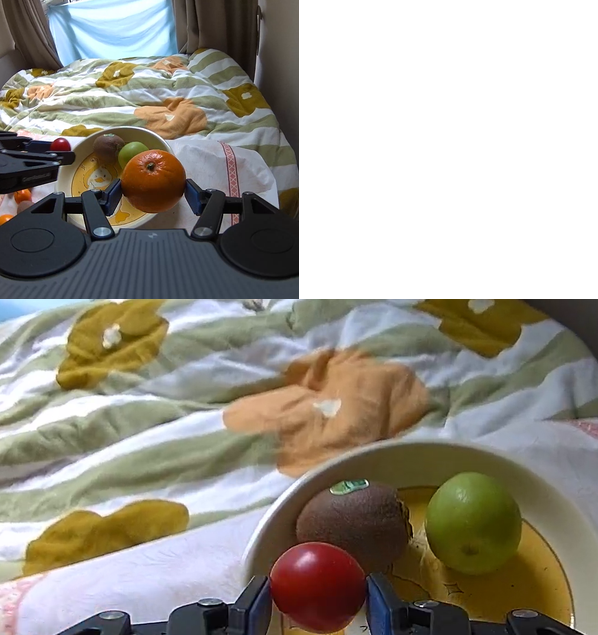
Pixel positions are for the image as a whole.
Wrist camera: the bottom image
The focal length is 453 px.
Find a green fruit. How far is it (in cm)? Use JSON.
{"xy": [472, 521], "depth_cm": 21.3}
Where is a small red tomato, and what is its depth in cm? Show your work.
Pixel: (319, 587)
Opposite edges: (280, 556), (355, 616)
Size in the image = sqrt((355 - 280)^2 + (616 - 556)^2) = 96 px
Actual size: about 3.1 cm
Distance = focal length * actual size / size in the image = 453 * 3.1 / 96 = 14.6 cm
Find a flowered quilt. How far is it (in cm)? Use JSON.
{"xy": [206, 379], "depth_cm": 68.0}
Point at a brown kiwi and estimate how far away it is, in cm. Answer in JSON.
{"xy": [354, 521], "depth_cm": 23.1}
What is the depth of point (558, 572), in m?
0.228
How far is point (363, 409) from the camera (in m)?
0.599
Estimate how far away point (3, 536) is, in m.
0.554
